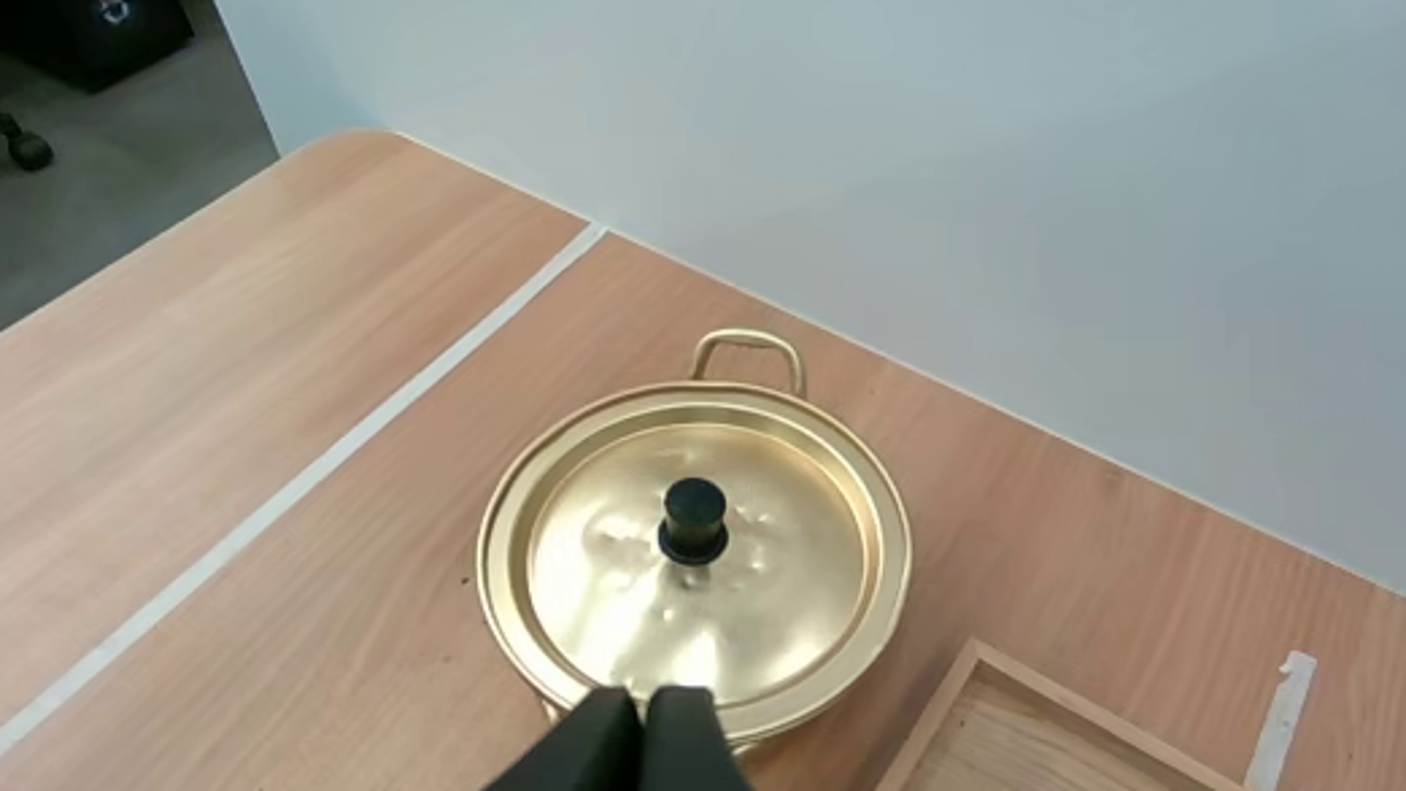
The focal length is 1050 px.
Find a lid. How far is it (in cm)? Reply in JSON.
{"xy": [700, 533], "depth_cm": 39.5}
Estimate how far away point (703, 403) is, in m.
0.460
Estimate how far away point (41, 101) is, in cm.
196.5
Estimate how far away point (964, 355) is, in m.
0.553
